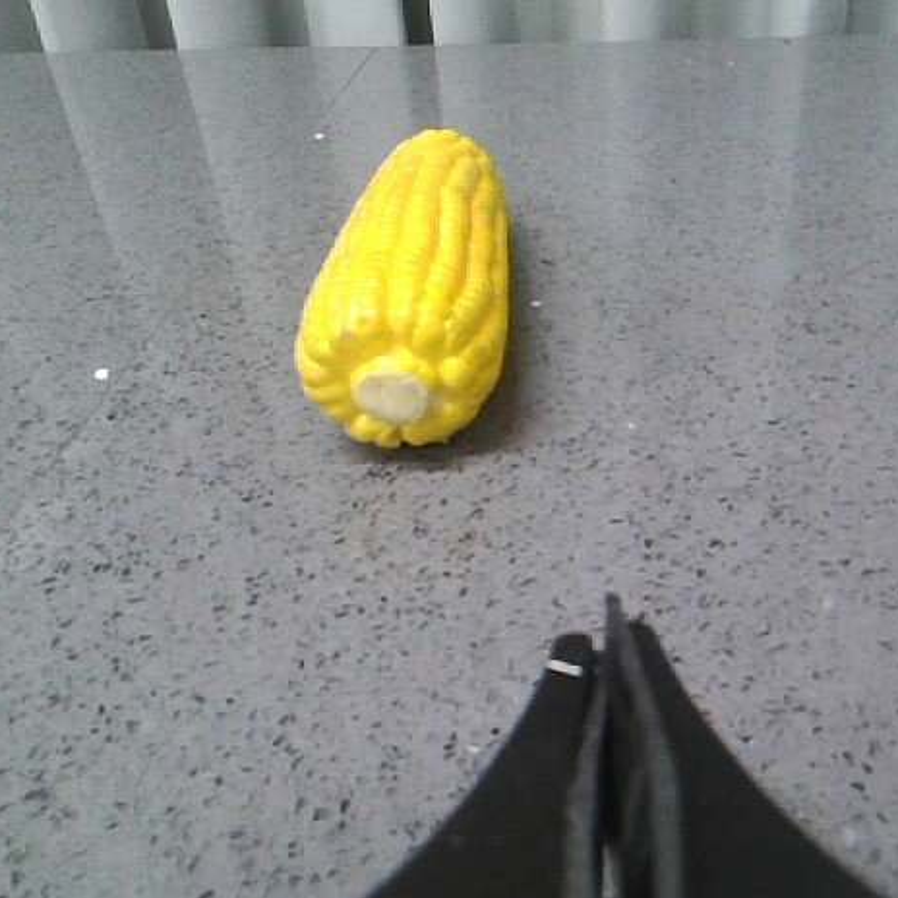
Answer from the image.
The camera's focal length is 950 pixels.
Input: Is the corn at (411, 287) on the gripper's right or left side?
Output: Left.
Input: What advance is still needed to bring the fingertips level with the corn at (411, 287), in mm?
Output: 126 mm.
